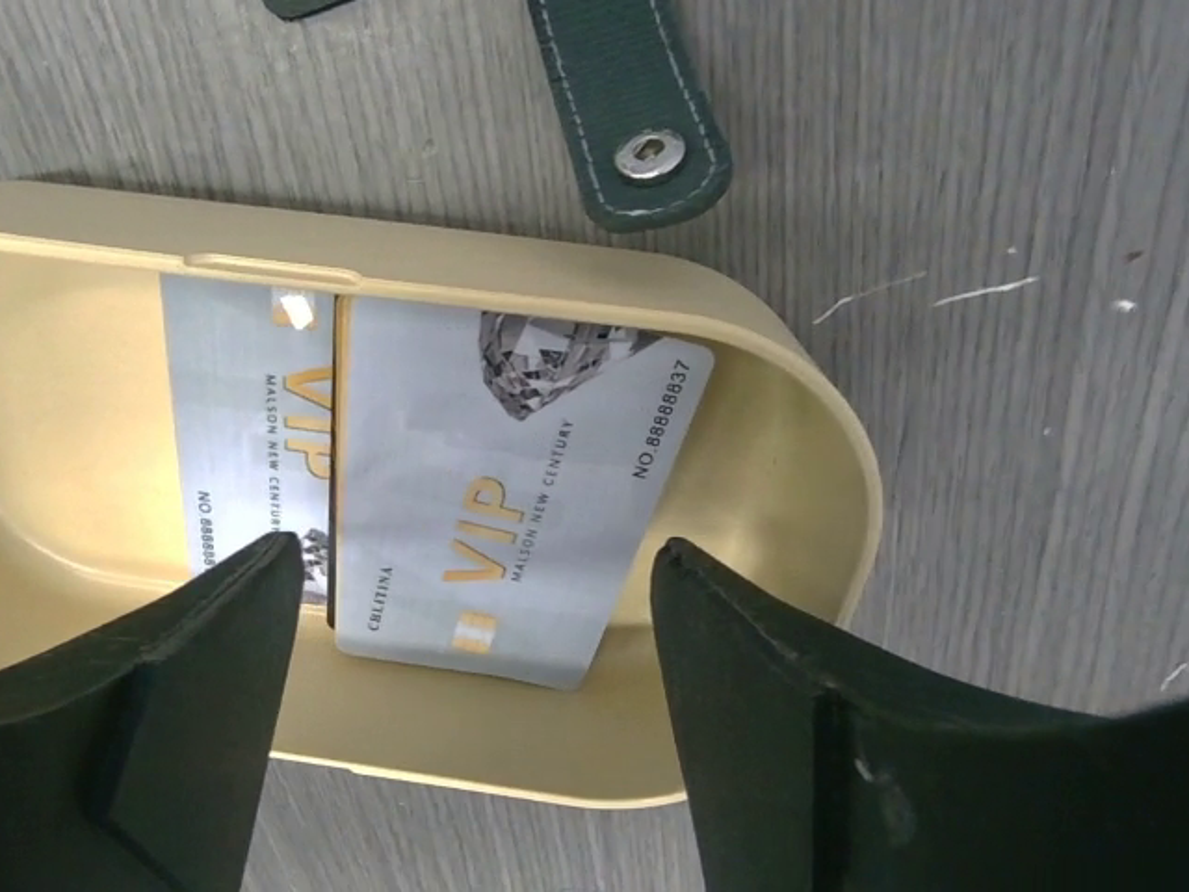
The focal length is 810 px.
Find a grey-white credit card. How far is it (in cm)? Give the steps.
Location: (515, 417)
Endpoints: (337, 477), (651, 515)
Span in the image = sqrt((651 - 337)^2 + (515 - 477)^2) = 316 px
Actual span ≈ 6.3 cm
Distance = focal length * actual span / span in the image = 810 * 6.3 / 316 = 16.1 cm
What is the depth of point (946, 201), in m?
0.139
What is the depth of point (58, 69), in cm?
14.3
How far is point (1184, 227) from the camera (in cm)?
13.7
